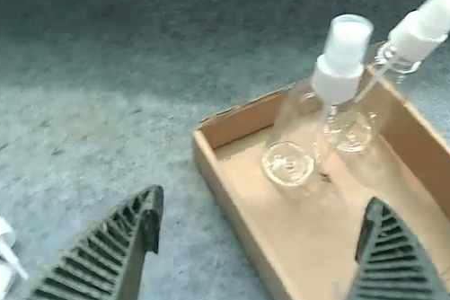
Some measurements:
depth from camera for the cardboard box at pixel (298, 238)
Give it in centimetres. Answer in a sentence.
The depth of the cardboard box at pixel (298, 238) is 28.0 cm.
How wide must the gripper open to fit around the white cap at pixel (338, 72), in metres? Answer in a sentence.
The span of the white cap at pixel (338, 72) from edge to edge is 0.021 m.
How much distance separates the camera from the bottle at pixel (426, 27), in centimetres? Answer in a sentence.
The bottle at pixel (426, 27) has a depth from the camera of 21.0 cm.
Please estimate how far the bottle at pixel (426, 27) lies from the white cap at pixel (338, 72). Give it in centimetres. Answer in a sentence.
The actual distance between the bottle at pixel (426, 27) and the white cap at pixel (338, 72) is close to 5.5 cm.
